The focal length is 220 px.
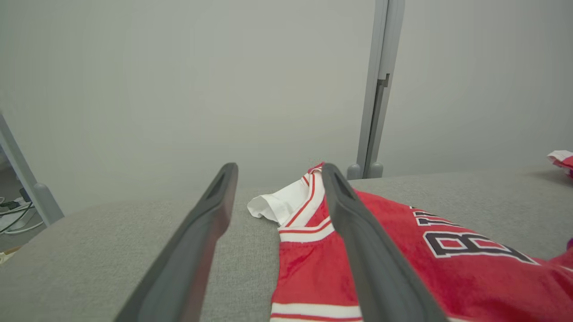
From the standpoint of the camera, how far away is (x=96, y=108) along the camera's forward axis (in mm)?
538

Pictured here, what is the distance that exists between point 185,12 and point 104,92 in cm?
28.2

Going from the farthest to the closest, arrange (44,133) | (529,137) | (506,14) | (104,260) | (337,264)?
1. (529,137)
2. (44,133)
3. (506,14)
4. (104,260)
5. (337,264)

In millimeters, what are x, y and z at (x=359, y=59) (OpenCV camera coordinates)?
(179, -237, 536)

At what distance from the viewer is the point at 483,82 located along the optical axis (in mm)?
580

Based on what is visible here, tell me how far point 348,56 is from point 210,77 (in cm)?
34.0

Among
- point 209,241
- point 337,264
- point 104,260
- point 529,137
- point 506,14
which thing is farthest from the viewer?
point 529,137

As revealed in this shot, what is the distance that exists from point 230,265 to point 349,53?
1.696 ft

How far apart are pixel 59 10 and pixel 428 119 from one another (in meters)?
0.94

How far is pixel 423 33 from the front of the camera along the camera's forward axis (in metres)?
0.52

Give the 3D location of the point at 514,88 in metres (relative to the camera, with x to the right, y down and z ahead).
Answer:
(0.648, -0.190, 0.592)

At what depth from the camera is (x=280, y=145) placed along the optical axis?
61.6cm

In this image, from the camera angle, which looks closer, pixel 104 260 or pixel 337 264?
pixel 337 264

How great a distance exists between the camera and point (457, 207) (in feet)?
0.94

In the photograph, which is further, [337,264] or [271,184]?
[271,184]

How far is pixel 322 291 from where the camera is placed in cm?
18.2

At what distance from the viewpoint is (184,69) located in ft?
1.69

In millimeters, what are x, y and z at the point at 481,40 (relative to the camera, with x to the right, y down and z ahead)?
(494, -291, 532)

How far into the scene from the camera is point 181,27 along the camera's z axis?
47.8 cm

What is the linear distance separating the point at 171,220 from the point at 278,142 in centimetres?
36.4

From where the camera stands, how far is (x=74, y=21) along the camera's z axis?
45.4 centimetres

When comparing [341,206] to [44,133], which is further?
[44,133]

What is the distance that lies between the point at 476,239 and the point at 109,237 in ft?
1.30
